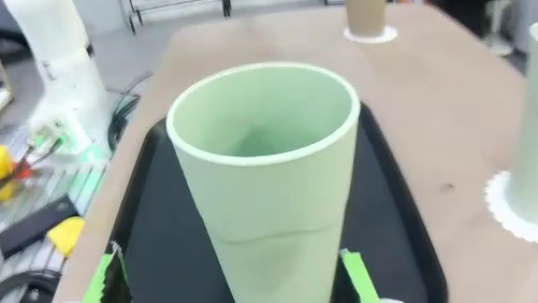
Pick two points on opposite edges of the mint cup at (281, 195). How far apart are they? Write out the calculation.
Physical size ≈ 7.3 cm
Edge pixels: (205, 225), (352, 169)
Apparent size = √((352 − 205)² + (225 − 169)²) = 157 px
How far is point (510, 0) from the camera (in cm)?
239.6
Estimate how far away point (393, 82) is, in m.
0.497
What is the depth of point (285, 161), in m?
0.141
